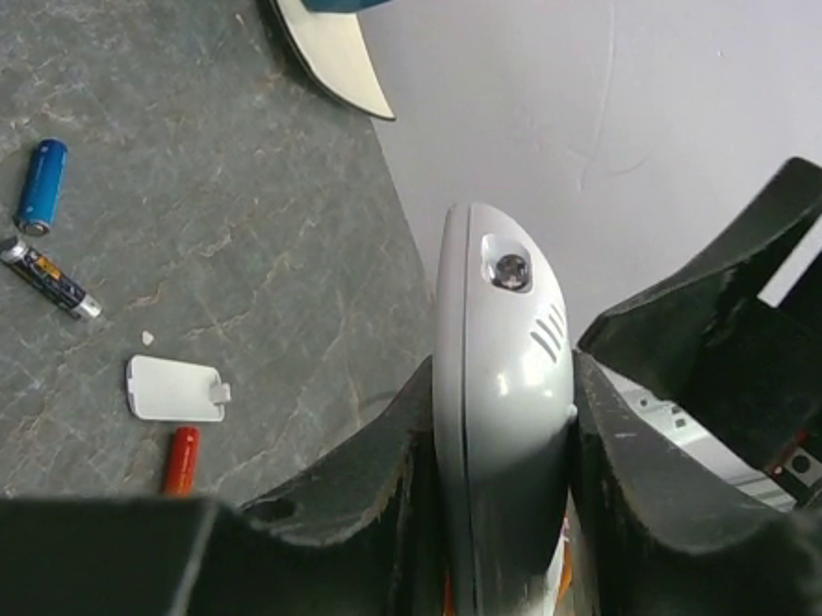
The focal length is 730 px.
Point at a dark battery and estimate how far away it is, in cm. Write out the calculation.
Position in the image: (25, 260)
Edge pixels: (5, 243), (95, 317)
Span in pixels = sqrt((95 - 5)^2 + (317 - 243)^2) = 117 px
True span: about 4.3 cm
Depth = focal length * true span / span in pixels = 730 * 4.3 / 117 = 26.8 cm
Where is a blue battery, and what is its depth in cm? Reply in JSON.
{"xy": [47, 167], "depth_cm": 28.5}
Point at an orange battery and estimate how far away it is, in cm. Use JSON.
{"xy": [182, 455], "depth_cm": 31.3}
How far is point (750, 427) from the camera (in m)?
0.250
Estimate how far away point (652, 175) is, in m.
0.790
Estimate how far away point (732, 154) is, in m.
0.777
